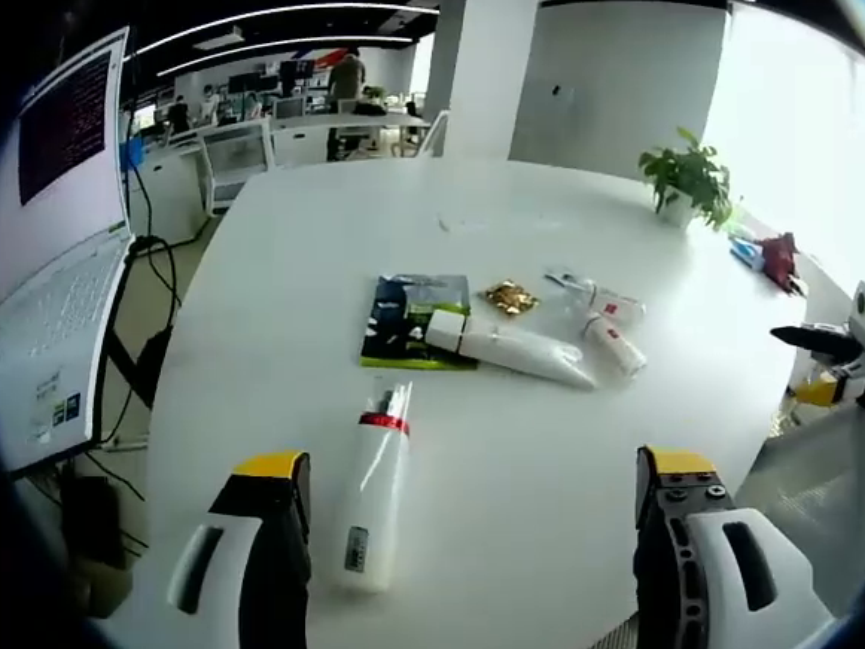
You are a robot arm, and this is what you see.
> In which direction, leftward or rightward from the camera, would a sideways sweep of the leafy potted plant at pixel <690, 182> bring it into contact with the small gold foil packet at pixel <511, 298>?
leftward
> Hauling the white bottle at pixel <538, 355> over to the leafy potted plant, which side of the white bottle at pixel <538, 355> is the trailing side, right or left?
left
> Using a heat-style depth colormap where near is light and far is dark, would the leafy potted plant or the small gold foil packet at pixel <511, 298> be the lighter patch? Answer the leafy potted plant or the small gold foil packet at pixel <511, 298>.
the small gold foil packet
